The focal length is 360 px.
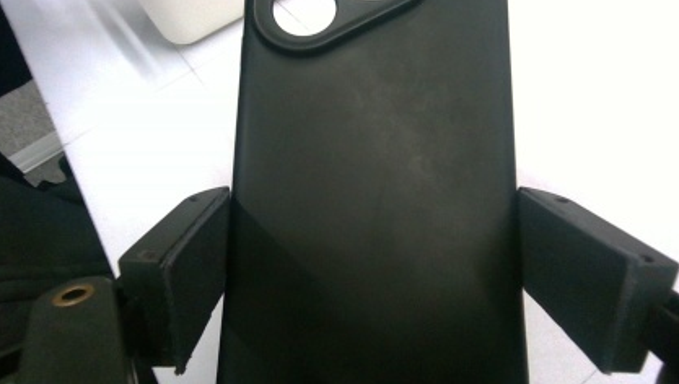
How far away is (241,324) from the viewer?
0.079 meters

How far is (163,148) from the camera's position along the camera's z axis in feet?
0.797

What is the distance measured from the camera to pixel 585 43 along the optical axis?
0.245 m

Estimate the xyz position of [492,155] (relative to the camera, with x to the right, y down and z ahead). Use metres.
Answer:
(0.036, -0.009, 0.083)

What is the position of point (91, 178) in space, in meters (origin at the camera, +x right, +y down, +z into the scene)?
(-0.168, -0.009, 0.238)

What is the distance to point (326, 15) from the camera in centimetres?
28.5

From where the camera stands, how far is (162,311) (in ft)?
0.190

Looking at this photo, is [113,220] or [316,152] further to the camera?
[113,220]

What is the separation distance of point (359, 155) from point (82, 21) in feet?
1.195

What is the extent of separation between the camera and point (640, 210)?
190 mm

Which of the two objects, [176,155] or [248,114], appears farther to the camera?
[176,155]

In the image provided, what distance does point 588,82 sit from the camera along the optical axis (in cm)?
23.0

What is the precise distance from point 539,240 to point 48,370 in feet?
0.295

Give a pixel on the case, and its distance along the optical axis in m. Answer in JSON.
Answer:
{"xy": [376, 197], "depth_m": 0.079}

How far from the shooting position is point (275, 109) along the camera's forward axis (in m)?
0.082

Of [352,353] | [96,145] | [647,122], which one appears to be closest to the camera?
[352,353]

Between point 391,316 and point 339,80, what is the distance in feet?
0.178
